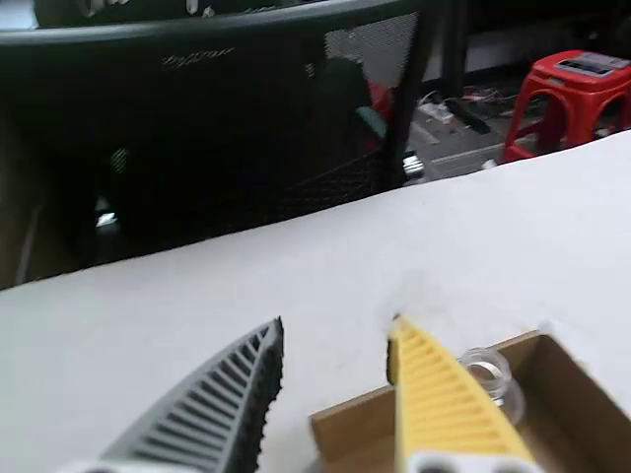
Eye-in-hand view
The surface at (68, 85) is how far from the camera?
16.6 inches.
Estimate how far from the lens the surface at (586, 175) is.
18.2 inches.
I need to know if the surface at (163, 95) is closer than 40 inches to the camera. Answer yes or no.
Yes.
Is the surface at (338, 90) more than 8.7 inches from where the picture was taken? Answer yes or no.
Yes.
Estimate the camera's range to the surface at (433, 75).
83.6 inches.
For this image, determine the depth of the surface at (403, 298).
14.0 inches.
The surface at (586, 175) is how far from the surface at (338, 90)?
11.4 inches.
